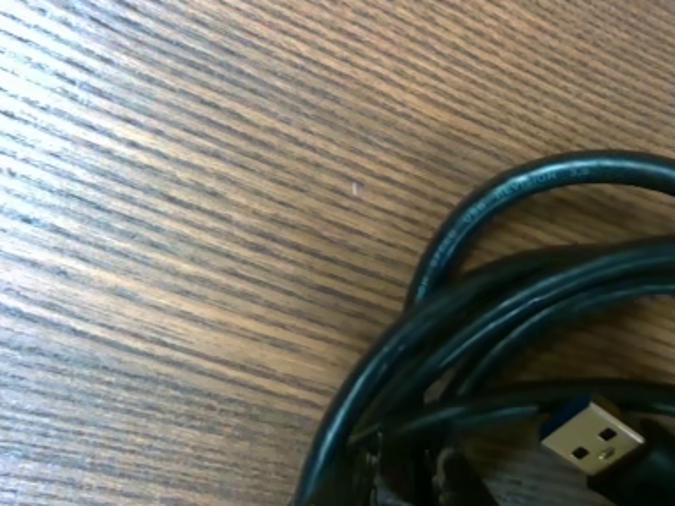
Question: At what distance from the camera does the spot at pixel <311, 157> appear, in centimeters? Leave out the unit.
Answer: 10.4

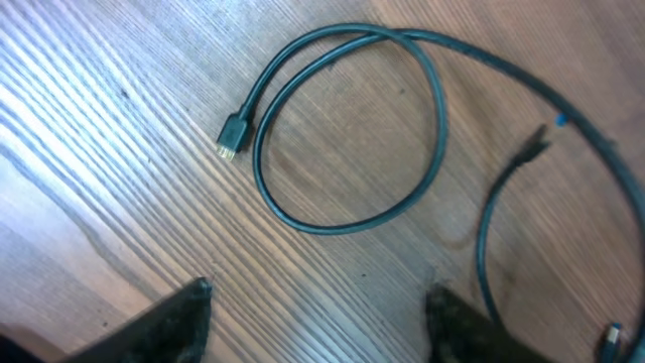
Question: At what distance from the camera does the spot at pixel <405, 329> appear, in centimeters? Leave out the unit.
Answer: 25.5

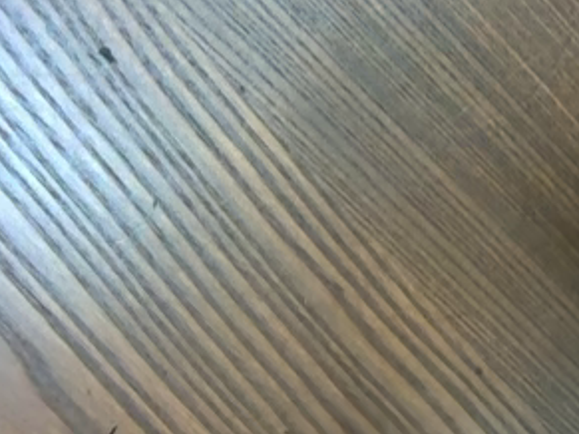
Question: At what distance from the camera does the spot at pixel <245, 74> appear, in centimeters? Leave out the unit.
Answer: 18.7

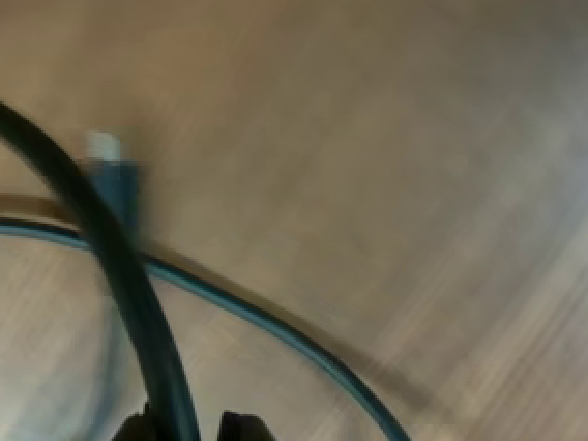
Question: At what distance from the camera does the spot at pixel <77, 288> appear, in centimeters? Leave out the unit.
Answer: 22.3

